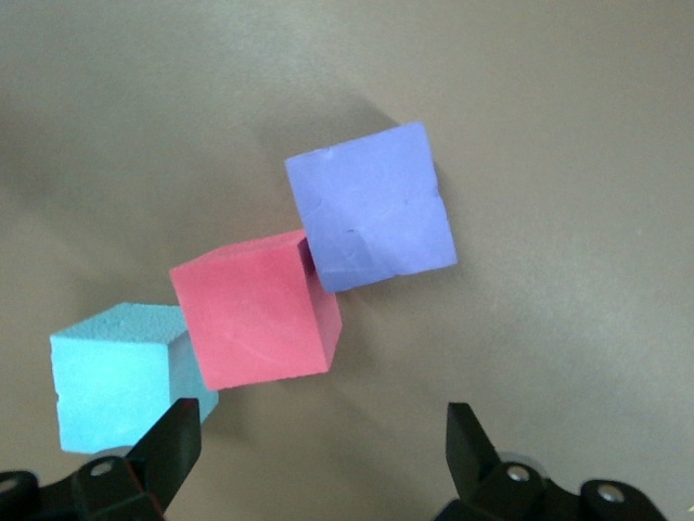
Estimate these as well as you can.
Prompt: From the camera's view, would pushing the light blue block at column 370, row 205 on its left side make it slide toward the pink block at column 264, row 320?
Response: no

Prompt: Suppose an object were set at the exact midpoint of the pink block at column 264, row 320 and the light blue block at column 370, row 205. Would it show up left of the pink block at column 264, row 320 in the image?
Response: no

